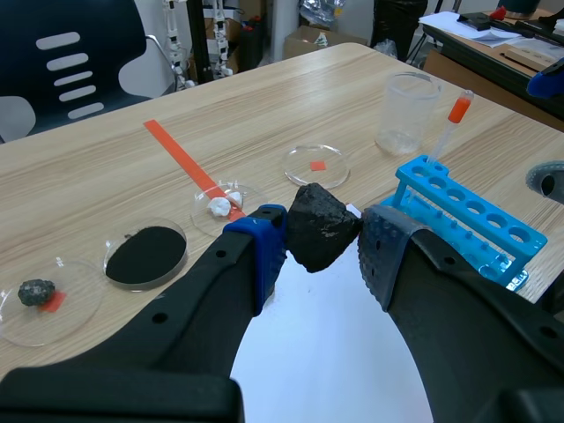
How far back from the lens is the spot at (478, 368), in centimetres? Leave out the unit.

8.4

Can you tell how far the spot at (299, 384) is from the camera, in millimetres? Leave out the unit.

282

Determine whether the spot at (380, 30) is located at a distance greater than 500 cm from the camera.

No.

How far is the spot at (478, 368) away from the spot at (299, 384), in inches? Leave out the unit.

8.8

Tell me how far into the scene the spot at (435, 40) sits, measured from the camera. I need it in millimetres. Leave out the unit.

1009

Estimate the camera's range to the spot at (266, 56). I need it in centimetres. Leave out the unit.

262.8

